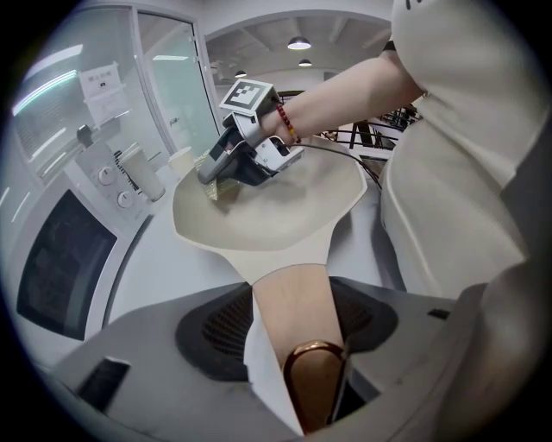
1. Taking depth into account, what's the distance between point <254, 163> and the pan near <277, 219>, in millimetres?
108
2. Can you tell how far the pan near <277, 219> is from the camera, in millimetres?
233
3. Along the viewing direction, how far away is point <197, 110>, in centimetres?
120.4
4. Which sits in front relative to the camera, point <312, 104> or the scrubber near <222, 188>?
point <312, 104>
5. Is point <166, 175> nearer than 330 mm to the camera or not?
Nope.
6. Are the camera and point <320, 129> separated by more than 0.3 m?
Nope.
